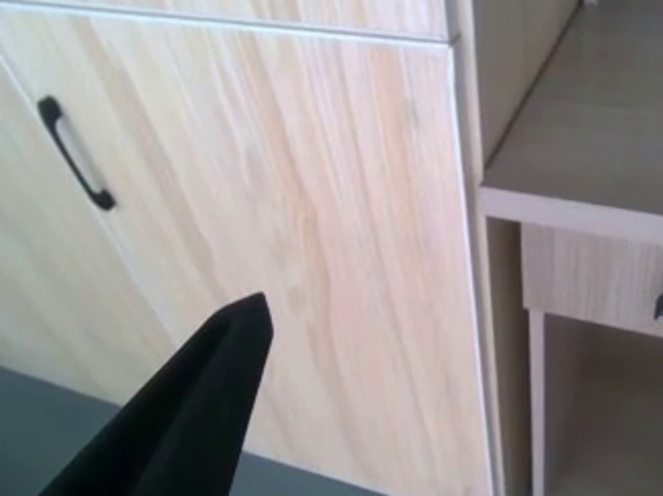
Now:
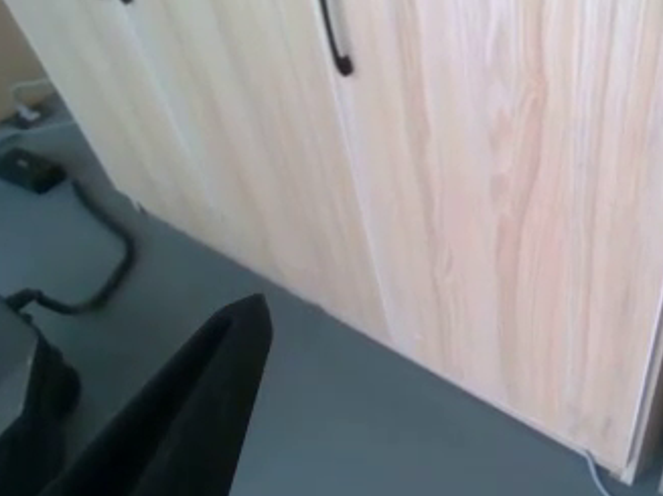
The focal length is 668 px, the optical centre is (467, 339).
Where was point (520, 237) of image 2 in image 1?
[330, 341]
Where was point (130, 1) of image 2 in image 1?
out of view
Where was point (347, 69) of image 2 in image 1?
[108, 203]
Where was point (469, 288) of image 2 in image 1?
[297, 389]
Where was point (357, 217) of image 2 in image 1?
[165, 337]
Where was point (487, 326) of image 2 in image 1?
[326, 421]
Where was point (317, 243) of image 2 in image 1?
[133, 363]
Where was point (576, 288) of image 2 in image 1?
[399, 379]
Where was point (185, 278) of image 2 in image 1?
[0, 414]
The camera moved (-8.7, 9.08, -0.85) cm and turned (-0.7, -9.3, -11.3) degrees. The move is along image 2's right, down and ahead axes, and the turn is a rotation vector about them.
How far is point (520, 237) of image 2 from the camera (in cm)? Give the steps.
Match in image 1: (330, 341)
Lens distortion: small
Without the rotation = (330, 341) rotated by (0.7, 9.3, 11.3) degrees = (443, 317)
Shift in y = 317 − 237 = 80 px
Pixels from centre = 317 − 339 = -22 px
Depth = (focal length × move down − pixels from centre × move ahead) / shift = (668 × 9.08 − (-22) × (-0.85)) / 80 = (6065.44 − 18.7) / 80 = 6046.74 / 80 = 75.6 cm
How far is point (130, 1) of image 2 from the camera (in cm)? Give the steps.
Match in image 1: out of view, so can't triangulate
Depth ≈ 87.4 cm
